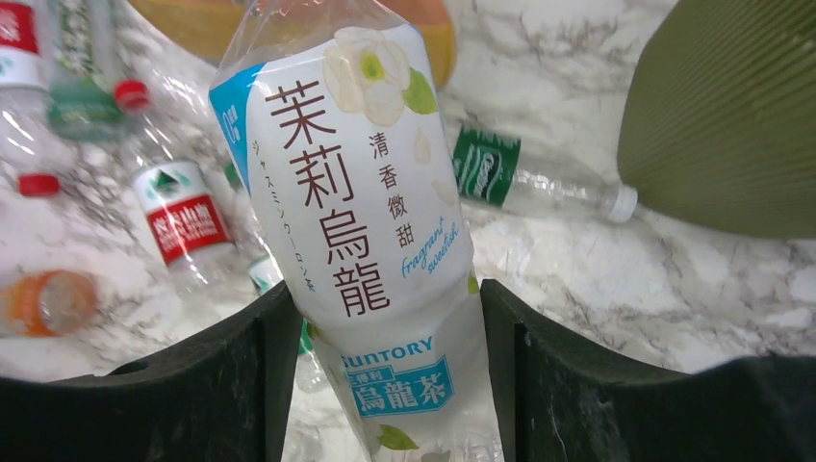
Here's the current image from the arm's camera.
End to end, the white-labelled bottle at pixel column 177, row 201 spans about 22 centimeters.
